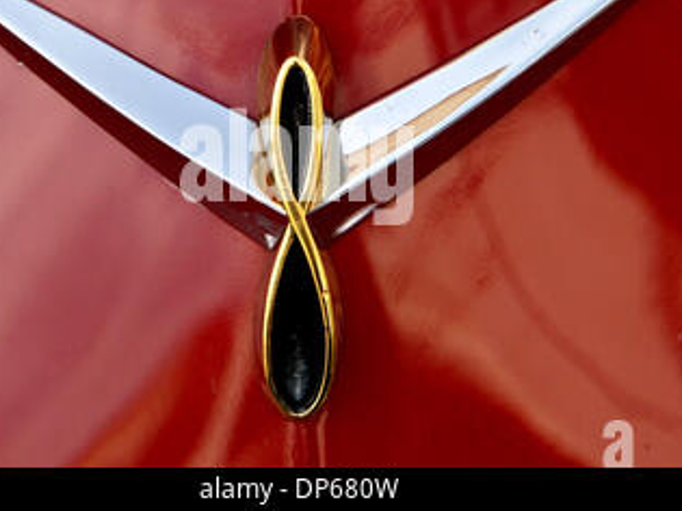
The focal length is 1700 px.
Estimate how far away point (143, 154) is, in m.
0.743
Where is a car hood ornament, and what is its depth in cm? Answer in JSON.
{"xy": [297, 107], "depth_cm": 73.2}
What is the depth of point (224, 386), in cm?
72.4
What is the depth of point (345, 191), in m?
0.724
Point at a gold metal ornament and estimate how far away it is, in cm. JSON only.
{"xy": [297, 247], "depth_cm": 71.4}
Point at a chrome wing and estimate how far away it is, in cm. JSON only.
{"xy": [473, 83], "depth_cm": 73.1}
